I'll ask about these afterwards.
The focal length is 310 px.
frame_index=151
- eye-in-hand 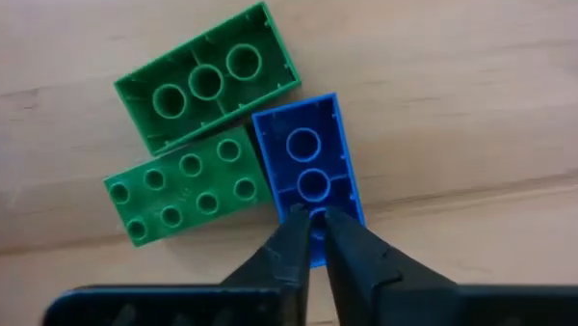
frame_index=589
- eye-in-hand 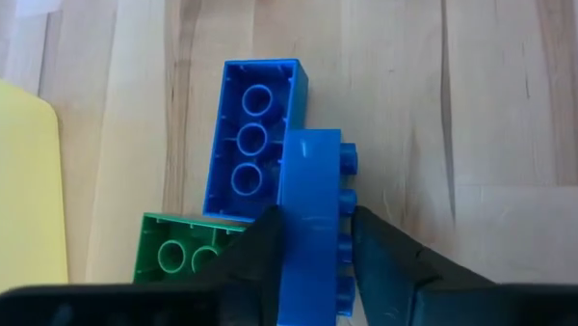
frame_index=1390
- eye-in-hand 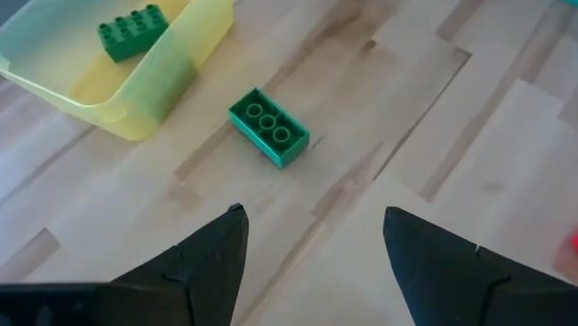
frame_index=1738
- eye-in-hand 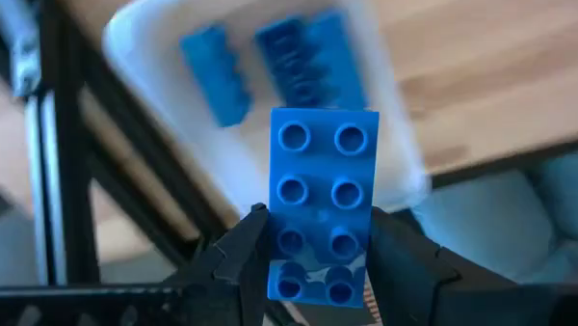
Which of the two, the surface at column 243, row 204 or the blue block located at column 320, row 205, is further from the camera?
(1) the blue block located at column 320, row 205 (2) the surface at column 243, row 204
(2) the surface at column 243, row 204
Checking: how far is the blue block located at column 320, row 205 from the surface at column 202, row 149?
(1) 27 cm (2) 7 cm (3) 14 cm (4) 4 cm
(3) 14 cm
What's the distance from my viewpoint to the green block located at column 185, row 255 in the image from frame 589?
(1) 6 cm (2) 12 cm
(2) 12 cm
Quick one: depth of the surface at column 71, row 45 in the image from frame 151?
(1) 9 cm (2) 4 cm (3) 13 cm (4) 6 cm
(3) 13 cm
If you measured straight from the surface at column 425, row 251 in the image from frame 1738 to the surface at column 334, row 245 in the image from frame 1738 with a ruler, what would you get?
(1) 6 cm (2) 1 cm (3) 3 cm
(3) 3 cm
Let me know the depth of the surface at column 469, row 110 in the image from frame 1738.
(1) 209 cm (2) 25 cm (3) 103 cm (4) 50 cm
(2) 25 cm
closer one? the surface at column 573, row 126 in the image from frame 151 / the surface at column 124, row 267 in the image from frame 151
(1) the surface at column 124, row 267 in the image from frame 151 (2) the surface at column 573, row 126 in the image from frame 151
(2) the surface at column 573, row 126 in the image from frame 151
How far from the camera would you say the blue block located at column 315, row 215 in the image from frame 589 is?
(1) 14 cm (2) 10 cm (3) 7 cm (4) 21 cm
(2) 10 cm
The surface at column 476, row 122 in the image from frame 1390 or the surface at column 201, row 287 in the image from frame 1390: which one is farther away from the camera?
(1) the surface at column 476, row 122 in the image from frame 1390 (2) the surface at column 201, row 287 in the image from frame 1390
(1) the surface at column 476, row 122 in the image from frame 1390
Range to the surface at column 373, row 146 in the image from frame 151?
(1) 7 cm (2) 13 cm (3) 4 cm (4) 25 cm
(2) 13 cm
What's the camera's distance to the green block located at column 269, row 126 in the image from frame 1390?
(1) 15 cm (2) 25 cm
(2) 25 cm
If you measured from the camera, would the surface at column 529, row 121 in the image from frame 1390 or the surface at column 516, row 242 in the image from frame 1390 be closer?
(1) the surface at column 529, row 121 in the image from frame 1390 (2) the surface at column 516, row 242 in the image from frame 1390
(2) the surface at column 516, row 242 in the image from frame 1390
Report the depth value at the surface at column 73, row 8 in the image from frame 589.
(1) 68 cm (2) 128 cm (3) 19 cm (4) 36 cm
(3) 19 cm
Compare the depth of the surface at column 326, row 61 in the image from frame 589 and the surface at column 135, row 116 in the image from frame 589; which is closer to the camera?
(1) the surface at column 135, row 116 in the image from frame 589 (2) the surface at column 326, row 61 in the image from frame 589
(2) the surface at column 326, row 61 in the image from frame 589
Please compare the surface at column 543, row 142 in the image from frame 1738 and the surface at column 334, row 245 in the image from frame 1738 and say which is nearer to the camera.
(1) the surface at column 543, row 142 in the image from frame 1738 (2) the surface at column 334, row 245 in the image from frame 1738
(2) the surface at column 334, row 245 in the image from frame 1738
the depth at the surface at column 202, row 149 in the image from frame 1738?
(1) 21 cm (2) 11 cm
(1) 21 cm
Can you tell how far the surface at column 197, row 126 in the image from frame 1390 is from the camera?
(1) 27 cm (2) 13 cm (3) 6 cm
(1) 27 cm
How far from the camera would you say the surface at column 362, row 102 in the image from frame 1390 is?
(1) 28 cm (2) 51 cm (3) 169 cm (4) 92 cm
(1) 28 cm
